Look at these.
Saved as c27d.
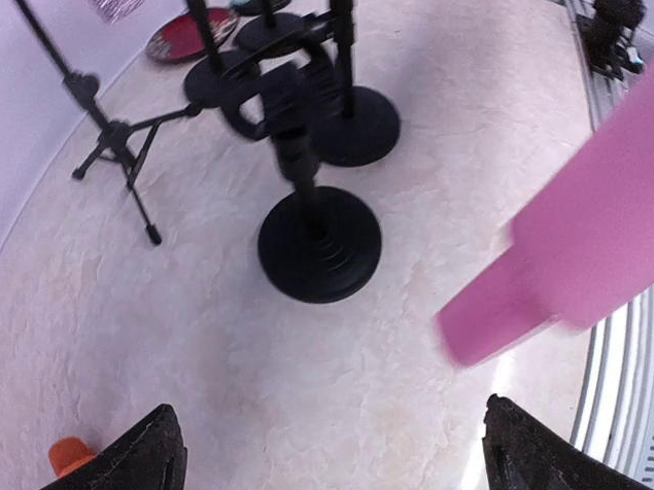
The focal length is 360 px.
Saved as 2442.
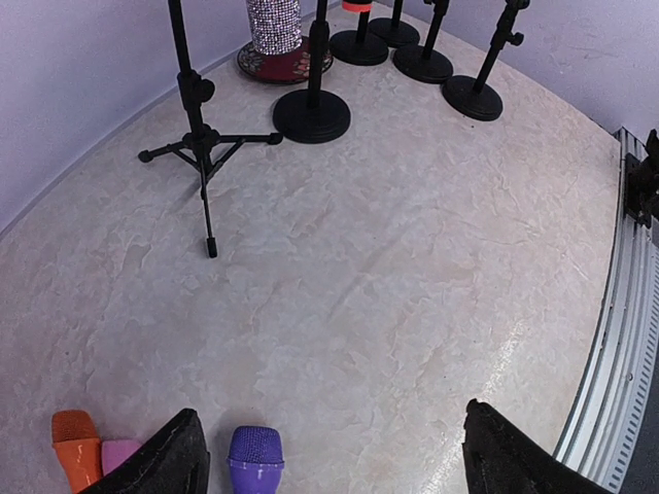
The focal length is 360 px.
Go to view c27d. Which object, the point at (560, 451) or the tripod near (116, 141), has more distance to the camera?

The tripod near (116, 141)

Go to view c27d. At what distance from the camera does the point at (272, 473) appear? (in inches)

Approximately 10.0 inches

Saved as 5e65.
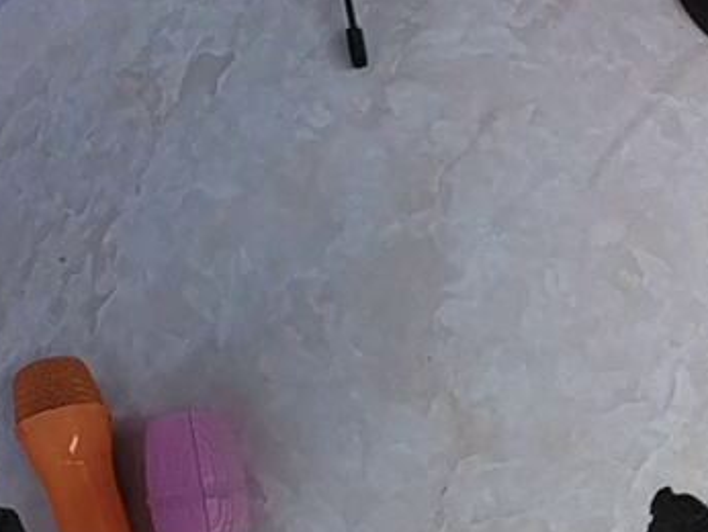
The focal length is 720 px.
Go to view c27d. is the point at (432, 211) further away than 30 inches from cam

No

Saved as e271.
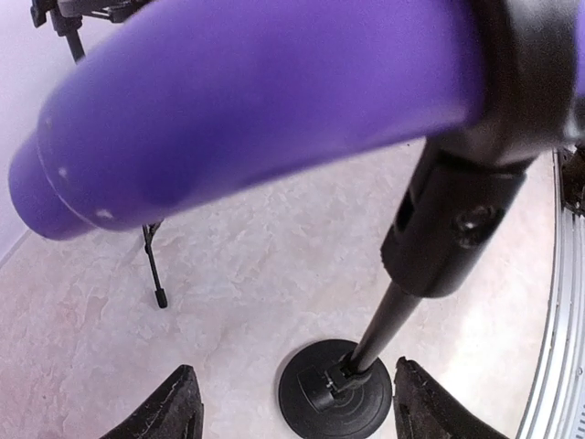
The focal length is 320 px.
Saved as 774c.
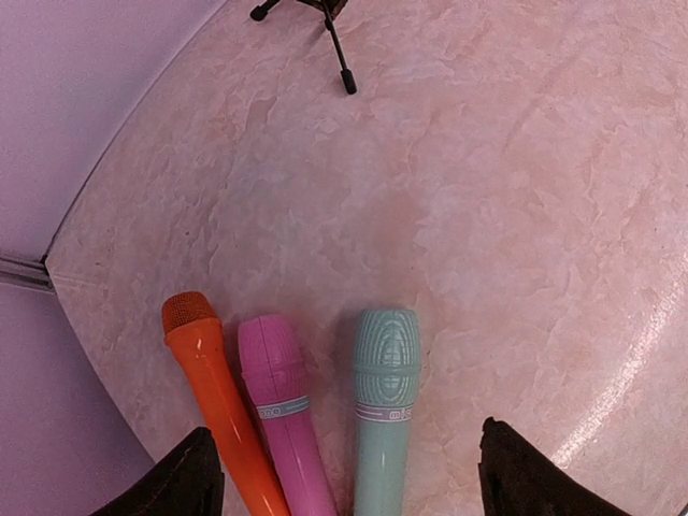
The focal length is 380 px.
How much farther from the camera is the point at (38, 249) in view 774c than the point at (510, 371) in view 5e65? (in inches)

4.6 inches

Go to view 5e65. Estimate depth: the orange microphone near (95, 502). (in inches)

Approximately 12.0 inches

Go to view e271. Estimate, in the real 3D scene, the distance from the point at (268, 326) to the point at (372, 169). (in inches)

Approximately 10.8 inches

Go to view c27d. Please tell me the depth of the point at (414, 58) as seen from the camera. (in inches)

Approximately 17.4 inches

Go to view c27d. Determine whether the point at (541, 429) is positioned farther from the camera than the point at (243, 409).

No

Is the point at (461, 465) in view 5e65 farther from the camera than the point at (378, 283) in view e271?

No

